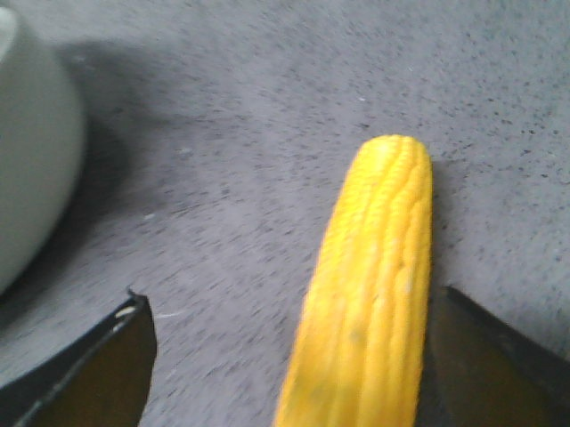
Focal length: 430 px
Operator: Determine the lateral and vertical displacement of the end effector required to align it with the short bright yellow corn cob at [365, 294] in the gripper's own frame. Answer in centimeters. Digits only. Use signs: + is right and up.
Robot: +3.1, -2.3
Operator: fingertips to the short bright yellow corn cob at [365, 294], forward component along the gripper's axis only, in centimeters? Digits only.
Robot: 5.1
